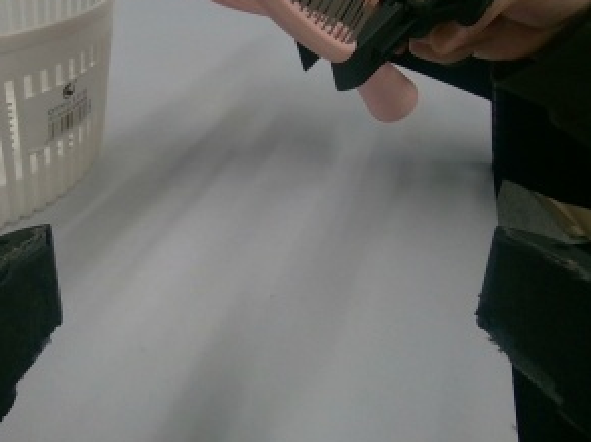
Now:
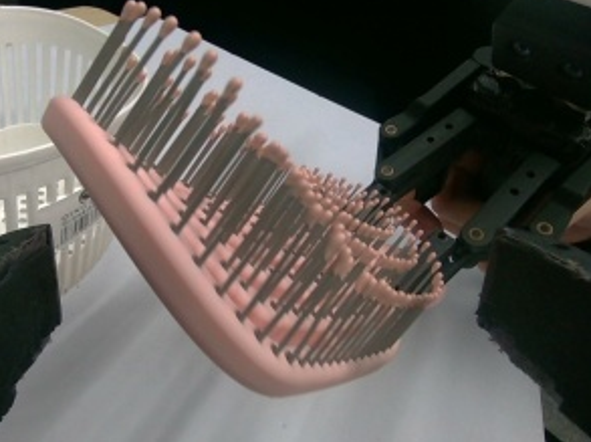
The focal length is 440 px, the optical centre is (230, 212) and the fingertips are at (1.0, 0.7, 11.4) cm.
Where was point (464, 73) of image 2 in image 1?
out of view
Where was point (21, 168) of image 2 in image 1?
[9, 51]
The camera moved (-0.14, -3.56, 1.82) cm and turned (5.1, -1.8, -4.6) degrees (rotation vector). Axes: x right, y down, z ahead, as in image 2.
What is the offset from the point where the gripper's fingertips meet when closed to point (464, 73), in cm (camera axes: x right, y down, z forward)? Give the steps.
Same point in image 1: out of view, so can't triangulate
Depth by eye ≈ 18.9 cm
Right of the camera ≈ 10.2 cm
Down from the camera ≈ -6.0 cm
Offset = (right, down, depth) - fingertips = (10.2, -6.0, 18.9) - (1.0, 0.7, 11.4) = (9.2, -6.7, 7.5) cm
Between the fingers? no
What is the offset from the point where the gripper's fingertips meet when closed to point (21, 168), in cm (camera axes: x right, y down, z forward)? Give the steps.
Same point in image 1: (9, 51)
Lens distortion: small
Corrected for the turn = (9, 51) rotated by (-5.1, 1.8, 4.6) degrees = (44, 80)
Disparity in y = 80 - 168 = -88 px
Pixels from centre = 80 - 212 = -132 px
Depth = (focal length · move down - pixels from centre · move ahead) / disparity = (440 · (-3.56) - (-132) · 1.82) / (-88) = (-1566.4 - (-240.24)) / (-88) = -1326.16 / (-88) = 15.1 cm
Right of the camera = (x - centre x) · depth / focal length = (21 - 230) · 15.1 / 440 = -7.2 cm
Down from the camera = (y - centre y) · depth / focal length = (168 - 212) · 15.1 / 440 = -1.5 cm
Offset = (right, down, depth) - fingertips = (-7.2, -1.5, 15.1) - (1.0, 0.7, 11.4) = (-8.2, -2.2, 3.7) cm
Between the fingers? no
